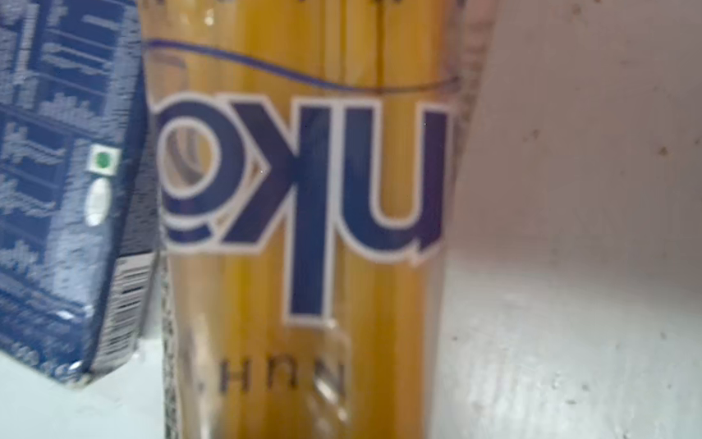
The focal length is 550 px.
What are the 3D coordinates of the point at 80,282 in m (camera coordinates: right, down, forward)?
(-0.084, 0.017, 0.169)

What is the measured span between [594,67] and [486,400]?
101 mm

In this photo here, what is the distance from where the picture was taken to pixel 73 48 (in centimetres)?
15.4

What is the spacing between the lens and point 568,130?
0.168 metres

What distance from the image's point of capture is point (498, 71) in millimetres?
169

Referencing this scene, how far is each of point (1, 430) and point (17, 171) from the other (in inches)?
4.64

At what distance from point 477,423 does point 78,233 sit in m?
0.136

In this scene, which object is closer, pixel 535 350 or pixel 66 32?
pixel 66 32

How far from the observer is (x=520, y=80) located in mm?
168

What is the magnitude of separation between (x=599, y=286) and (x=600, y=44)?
0.219 ft

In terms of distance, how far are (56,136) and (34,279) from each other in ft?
0.142

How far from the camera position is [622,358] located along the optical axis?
0.177 meters

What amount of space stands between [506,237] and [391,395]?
12.1 centimetres

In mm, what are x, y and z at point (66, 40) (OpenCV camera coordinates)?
(-86, -51, 154)

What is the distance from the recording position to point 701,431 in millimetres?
176

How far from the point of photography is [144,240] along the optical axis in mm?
179

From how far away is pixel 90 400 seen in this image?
0.714ft

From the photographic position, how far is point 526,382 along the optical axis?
18.4 cm

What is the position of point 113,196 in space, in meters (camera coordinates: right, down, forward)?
(-0.073, -0.007, 0.164)
